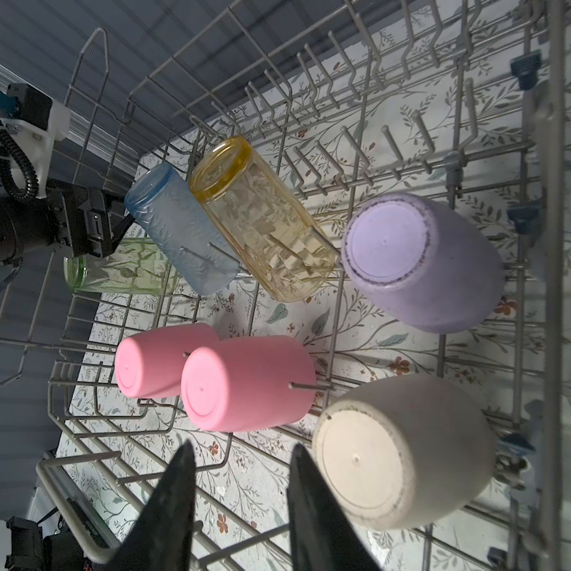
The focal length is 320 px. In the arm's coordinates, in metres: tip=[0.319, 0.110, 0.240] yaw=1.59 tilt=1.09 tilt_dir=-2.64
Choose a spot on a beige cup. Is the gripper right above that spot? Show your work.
Beige cup: at (401, 450)
Where the gripper would land: (245, 462)
Offset right in the image ≈ 0.018 m
Offset up in the image ≈ 0.003 m
Image right, in the arm's axes = (cos(yaw), sin(yaw)) = (cos(1.59), sin(1.59)) = (-0.019, 1.000)
Image up, in the arm's axes = (-sin(yaw), cos(yaw)) = (-1.000, -0.019)
Move = offset right · image right + offset up · image up = 0.018 · (-0.019, 1.000) + 0.003 · (-1.000, -0.019) = (-0.003, 0.018) m
Goal = tip + move = (0.319, 0.110) + (-0.003, 0.018) = (0.316, 0.128) m
Length of the move = √((-0.003)² + 0.018²) = 0.018 m
Lined up (within 0.02 m)? 0.018 < 0.02, so yes
